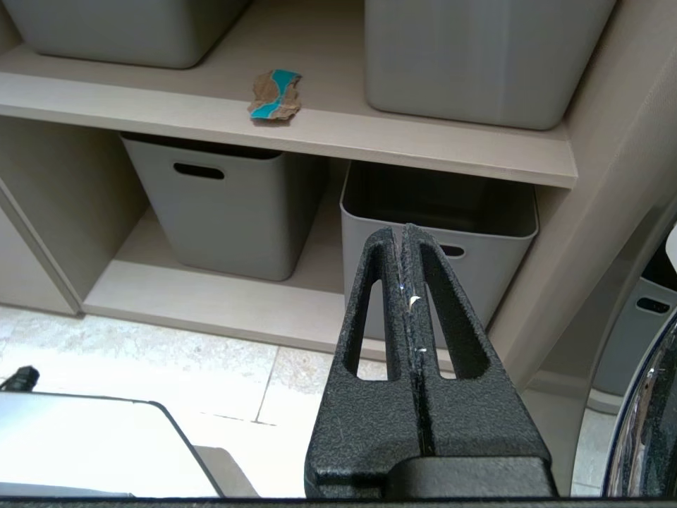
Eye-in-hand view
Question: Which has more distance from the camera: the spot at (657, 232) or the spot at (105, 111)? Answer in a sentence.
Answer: Given the spot at (105, 111) and the spot at (657, 232), the farther one from the lens is the spot at (105, 111).

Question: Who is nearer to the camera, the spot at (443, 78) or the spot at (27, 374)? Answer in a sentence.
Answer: Comparing the spot at (443, 78) with the spot at (27, 374), the nearer to the camera is the spot at (443, 78).

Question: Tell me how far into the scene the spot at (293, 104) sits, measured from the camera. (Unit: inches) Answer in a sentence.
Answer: Judging by eye, the spot at (293, 104) is 21.7 inches from the camera.

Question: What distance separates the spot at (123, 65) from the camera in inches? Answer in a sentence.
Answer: The distance between the lens and the spot at (123, 65) is 23.9 inches.

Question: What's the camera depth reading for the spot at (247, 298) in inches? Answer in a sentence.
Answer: The depth of the spot at (247, 298) is 34.2 inches.

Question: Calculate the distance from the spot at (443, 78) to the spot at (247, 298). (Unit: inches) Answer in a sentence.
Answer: The spot at (247, 298) lies at a distance from the spot at (443, 78) of about 21.4 inches.

